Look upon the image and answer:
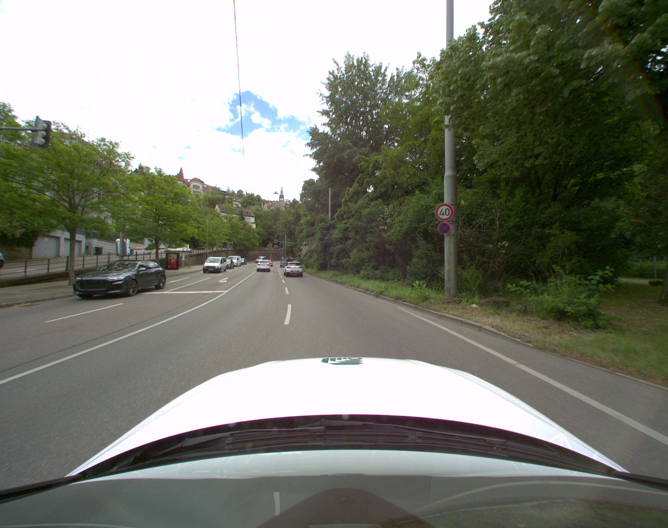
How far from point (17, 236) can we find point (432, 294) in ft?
102

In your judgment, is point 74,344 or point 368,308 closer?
point 74,344

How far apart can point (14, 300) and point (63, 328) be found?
722 cm

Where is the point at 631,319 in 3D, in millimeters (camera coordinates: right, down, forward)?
(6479, 1231, 5529)

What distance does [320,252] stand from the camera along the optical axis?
27366 millimetres

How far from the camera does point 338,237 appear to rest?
21.9m

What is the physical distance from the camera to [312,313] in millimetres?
7807

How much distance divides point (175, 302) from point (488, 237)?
13.5 metres

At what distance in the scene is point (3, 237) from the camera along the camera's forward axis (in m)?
21.4

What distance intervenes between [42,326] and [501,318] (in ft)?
38.6

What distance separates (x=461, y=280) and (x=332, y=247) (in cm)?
1388

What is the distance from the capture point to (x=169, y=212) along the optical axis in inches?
895

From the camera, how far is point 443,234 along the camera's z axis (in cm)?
839

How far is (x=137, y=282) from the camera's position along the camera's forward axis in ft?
40.7

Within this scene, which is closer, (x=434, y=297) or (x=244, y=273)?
(x=434, y=297)

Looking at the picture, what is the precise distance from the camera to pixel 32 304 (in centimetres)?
1014

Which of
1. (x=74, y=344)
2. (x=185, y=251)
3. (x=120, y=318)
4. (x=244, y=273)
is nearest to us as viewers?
(x=74, y=344)

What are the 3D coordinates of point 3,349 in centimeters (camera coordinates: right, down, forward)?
(-667, 170, 497)

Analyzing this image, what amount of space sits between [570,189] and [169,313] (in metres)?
19.9

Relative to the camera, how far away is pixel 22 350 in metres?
4.76

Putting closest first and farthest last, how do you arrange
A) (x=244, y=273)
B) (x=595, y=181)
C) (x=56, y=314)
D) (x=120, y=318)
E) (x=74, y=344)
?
(x=74, y=344)
(x=120, y=318)
(x=56, y=314)
(x=595, y=181)
(x=244, y=273)

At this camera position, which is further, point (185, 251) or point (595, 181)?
point (185, 251)

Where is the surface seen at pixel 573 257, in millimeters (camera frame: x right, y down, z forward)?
(8346, -179, 8892)
